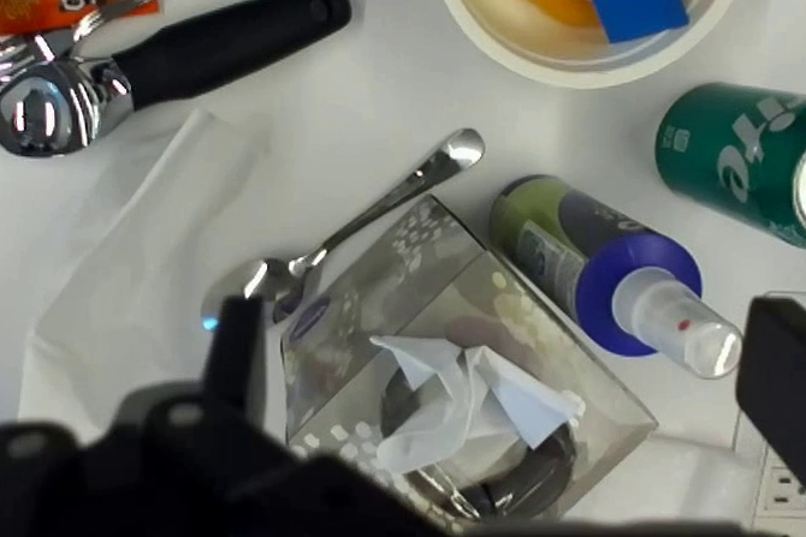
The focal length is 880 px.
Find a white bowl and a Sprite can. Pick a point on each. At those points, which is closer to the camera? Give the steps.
White bowl: pixel (491, 4), depth ≈ 43.8 cm
Sprite can: pixel (762, 160), depth ≈ 37.8 cm
Depths: 37.8 < 43.8
Closer to the camera: Sprite can
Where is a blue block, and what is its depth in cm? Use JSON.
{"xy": [640, 1], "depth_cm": 40.4}
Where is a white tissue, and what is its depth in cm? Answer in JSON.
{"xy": [432, 424], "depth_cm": 33.2}
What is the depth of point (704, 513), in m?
0.535
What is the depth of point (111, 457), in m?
0.114
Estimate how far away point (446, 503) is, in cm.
36.7
